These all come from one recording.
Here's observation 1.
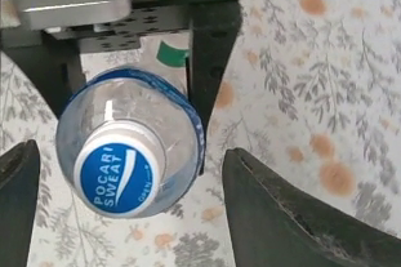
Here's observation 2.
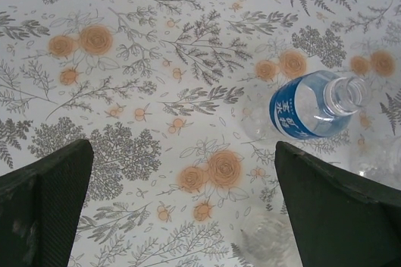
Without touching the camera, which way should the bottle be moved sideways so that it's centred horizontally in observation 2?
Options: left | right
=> left
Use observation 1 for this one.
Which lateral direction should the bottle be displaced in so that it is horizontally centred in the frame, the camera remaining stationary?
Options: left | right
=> right
